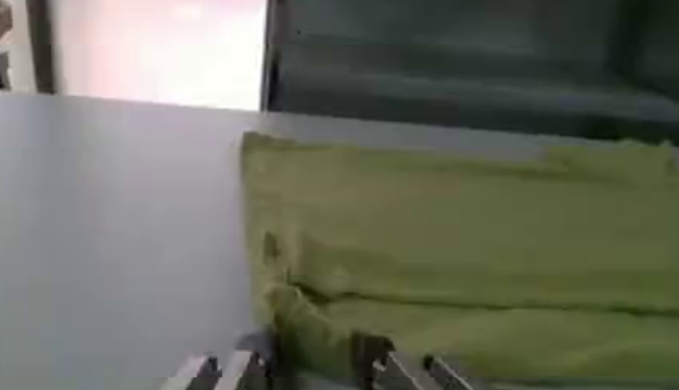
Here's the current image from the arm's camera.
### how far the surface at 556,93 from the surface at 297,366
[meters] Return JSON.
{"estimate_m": 1.066}

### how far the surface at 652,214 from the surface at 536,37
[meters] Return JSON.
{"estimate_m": 1.159}

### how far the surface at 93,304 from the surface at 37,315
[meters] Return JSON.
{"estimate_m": 0.024}

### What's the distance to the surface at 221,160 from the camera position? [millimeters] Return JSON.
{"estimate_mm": 407}

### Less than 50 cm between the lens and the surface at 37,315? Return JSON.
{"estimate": true}

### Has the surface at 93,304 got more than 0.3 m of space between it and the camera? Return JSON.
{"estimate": false}

